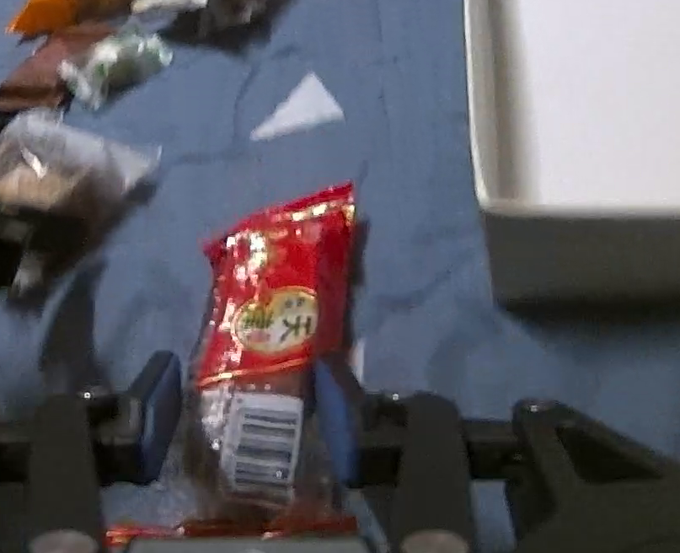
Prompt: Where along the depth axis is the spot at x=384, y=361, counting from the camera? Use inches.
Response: Around 7.7 in

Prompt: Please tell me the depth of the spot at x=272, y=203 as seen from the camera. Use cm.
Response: Around 24.8 cm

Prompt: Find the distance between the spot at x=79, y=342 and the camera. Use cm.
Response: Around 21.8 cm

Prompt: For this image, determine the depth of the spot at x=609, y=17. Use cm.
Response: Around 26.2 cm

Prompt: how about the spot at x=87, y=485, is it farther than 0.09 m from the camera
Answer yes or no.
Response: No

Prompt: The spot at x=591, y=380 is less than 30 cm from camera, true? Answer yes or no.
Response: Yes

